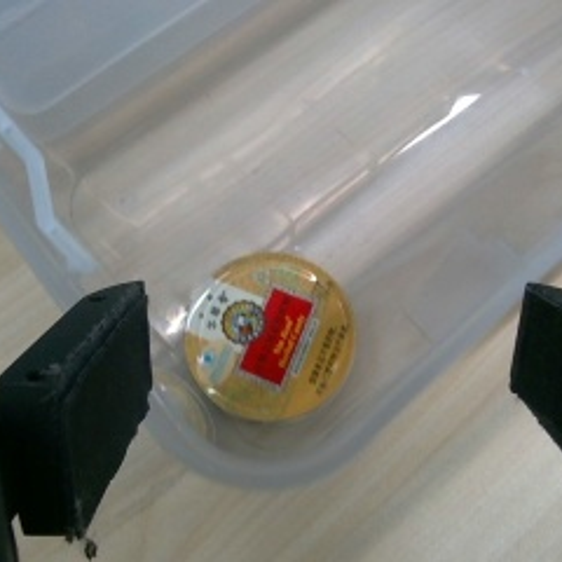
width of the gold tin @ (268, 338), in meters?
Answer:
0.068 meters
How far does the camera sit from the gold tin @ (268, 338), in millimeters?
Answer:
205 millimeters
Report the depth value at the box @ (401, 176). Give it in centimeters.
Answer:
25.4 centimeters
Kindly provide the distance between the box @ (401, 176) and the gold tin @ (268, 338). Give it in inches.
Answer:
4.4 inches
